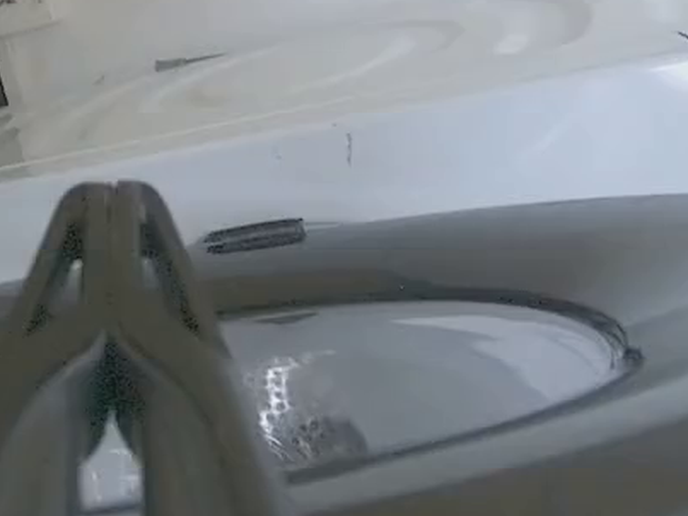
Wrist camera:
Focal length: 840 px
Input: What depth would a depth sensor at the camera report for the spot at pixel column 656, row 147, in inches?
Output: 21.4 inches
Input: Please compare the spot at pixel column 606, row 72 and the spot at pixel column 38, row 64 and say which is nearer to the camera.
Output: the spot at pixel column 606, row 72
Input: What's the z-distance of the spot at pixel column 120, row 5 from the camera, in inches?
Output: 41.5 inches
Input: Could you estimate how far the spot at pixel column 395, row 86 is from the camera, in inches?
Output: 23.5 inches
